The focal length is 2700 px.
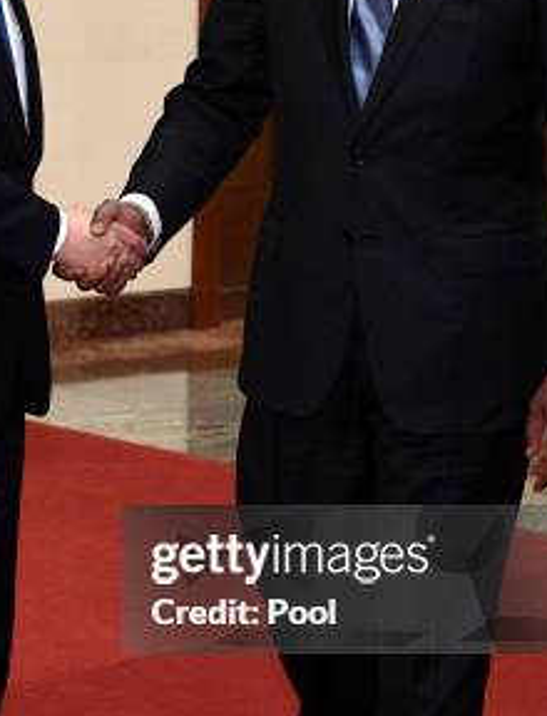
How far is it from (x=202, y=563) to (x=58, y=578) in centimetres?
30

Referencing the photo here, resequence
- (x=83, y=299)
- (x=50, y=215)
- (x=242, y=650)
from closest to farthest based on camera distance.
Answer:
(x=50, y=215), (x=242, y=650), (x=83, y=299)

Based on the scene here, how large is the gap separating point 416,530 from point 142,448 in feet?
11.9

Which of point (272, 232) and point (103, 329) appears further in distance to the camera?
point (103, 329)

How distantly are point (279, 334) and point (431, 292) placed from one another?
0.22 m

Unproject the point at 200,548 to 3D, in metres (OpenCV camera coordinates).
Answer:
(-0.16, 0.40, 5.75)

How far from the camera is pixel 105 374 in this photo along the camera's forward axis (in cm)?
800

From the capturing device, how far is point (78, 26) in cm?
828

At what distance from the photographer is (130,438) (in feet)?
23.1

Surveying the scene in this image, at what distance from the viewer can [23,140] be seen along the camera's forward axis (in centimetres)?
324

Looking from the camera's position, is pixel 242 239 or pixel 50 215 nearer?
pixel 50 215

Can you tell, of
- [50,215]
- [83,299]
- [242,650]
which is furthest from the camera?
[83,299]

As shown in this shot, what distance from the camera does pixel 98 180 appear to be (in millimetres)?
8424

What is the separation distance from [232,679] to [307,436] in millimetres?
1433

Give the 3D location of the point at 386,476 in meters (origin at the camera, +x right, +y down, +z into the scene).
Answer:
(0.14, 0.15, 3.34)

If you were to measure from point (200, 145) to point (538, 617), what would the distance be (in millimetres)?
1947

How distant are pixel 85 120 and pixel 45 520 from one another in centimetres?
257

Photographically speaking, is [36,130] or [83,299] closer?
[36,130]

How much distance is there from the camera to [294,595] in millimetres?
3606

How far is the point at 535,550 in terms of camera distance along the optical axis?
5.81 meters

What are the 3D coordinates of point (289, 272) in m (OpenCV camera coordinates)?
(0.02, -0.11, 3.40)

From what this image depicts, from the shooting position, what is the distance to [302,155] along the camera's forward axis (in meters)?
3.39

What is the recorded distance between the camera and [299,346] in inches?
133
